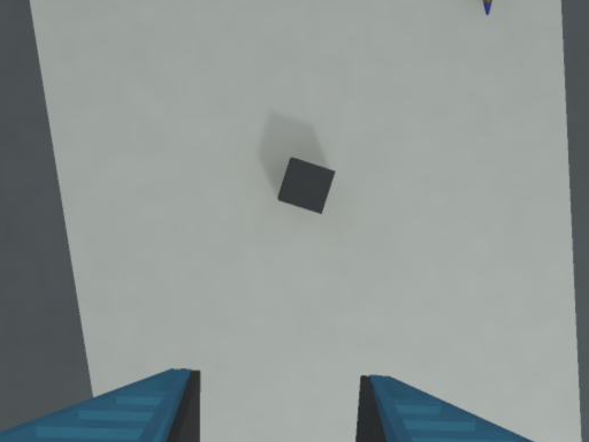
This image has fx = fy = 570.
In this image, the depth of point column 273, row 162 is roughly 13.0 inches.
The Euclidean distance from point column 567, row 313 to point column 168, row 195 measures 10.0 inches.
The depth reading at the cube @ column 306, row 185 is 12.1 inches.
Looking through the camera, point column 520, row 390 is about 13.9 inches away.
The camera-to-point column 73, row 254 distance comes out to 12.9 inches.
